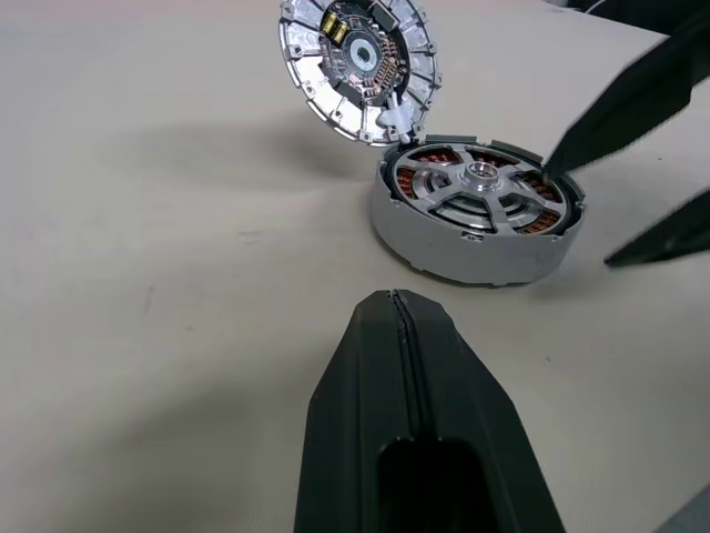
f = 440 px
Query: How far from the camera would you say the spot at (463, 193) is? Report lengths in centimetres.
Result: 19.0
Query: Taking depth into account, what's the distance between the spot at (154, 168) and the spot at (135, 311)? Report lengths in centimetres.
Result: 10.4
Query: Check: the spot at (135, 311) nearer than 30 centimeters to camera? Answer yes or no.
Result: Yes
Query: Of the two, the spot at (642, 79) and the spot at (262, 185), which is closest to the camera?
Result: spot at (642, 79)
